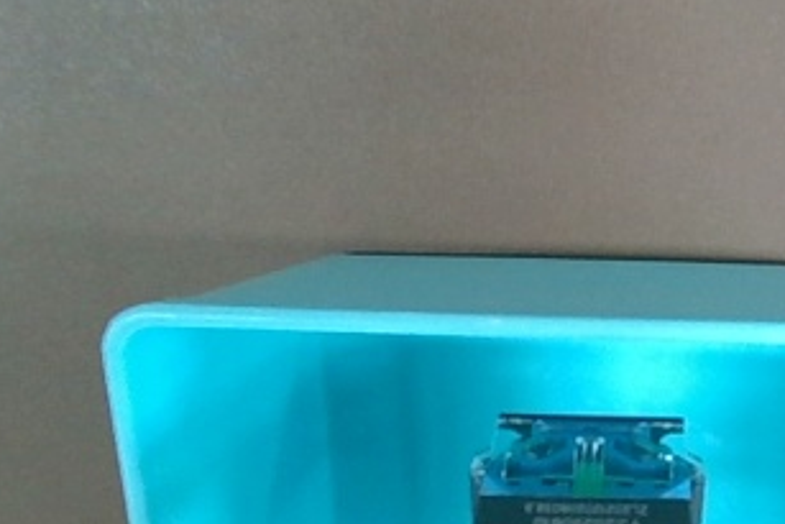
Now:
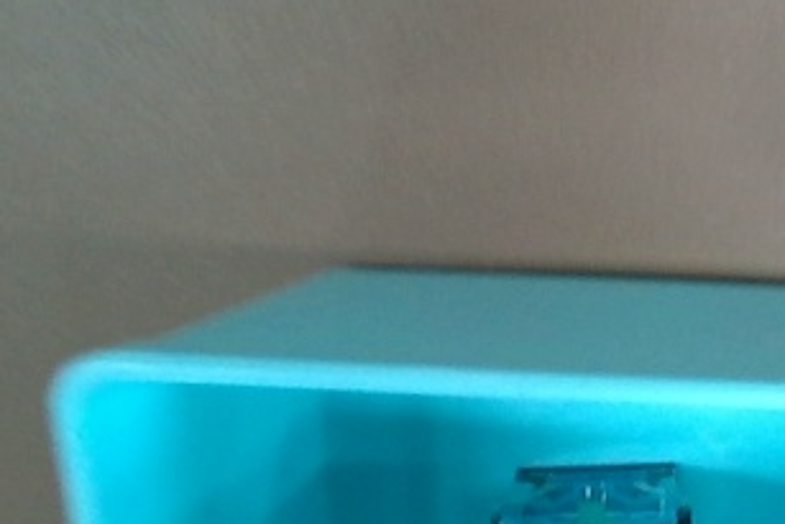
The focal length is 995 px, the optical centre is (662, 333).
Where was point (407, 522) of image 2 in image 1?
[399, 478]
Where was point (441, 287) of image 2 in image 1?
[423, 267]
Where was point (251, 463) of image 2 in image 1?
[264, 418]
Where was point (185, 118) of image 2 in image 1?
[205, 129]
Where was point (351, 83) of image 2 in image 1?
[346, 96]
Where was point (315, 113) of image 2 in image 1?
[316, 122]
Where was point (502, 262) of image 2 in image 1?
[477, 247]
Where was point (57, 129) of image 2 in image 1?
[97, 140]
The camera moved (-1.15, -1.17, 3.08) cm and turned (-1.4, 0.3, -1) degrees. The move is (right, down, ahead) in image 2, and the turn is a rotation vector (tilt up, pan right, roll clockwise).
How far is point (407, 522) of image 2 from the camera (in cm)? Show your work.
In image 1: (399, 478)
Lens distortion: small
Without the rotation = (399, 478) rotated by (1.4, -0.3, 1) degrees = (392, 449)
Disparity in y = 449 − 522 = -73 px
Pixels from centre = 449 − 333 = 116 px
Depth = (focal length × move down − pixels from centre × move ahead) ÷ disparity = (995 × (-1.17) − 116 × 3.08) ÷ (-73) = (-1164.15 − 357.28) ÷ (-73) = -1521.43 ÷ (-73) = 20.8 cm
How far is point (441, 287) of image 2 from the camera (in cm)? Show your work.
In image 1: (423, 267)
Lens distortion: small
Without the rotation = (423, 267) rotated by (1.4, -0.3, 1) degrees = (418, 238)
Disparity in y = 238 − 287 = -49 px
Pixels from centre = 238 − 333 = -95 px
Depth = (focal length × move down − pixels from centre × move ahead) ÷ disparity = (995 × (-1.17) − (-95) × 3.08) ÷ (-49) = (-1164.15 − (-292.6)) ÷ (-49) = -871.55 ÷ (-49) = 17.8 cm
